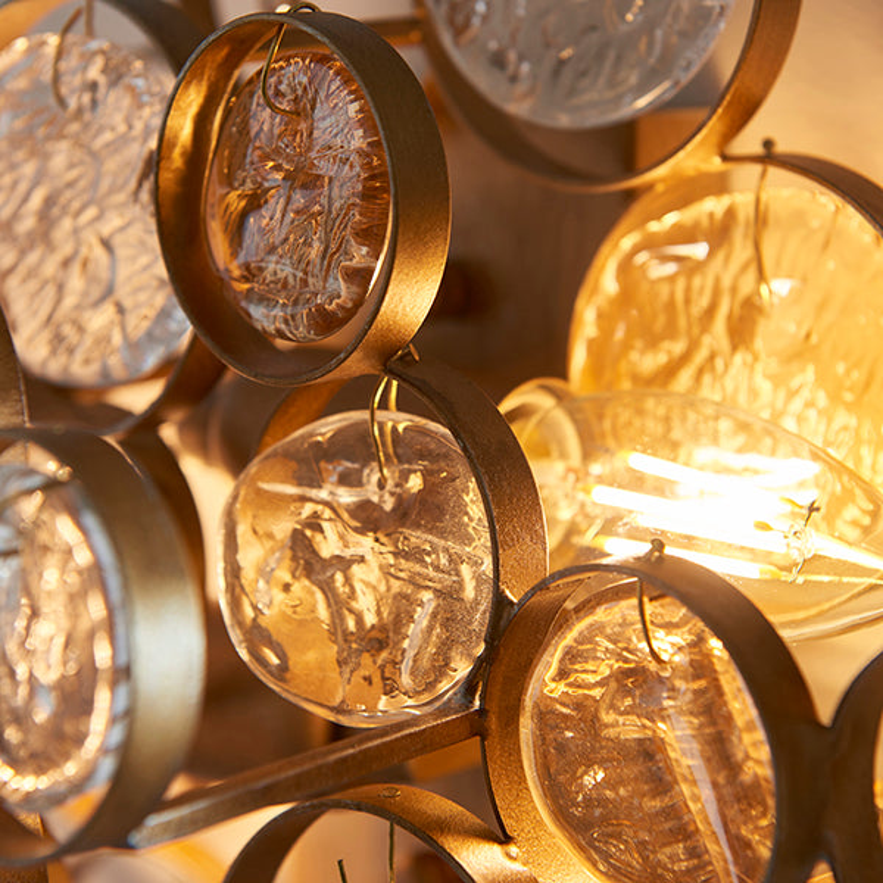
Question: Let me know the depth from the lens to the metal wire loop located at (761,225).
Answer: 15.0 in

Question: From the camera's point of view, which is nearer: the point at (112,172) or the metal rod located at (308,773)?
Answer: The metal rod located at (308,773)

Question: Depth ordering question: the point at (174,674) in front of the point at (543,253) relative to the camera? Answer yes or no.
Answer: Yes

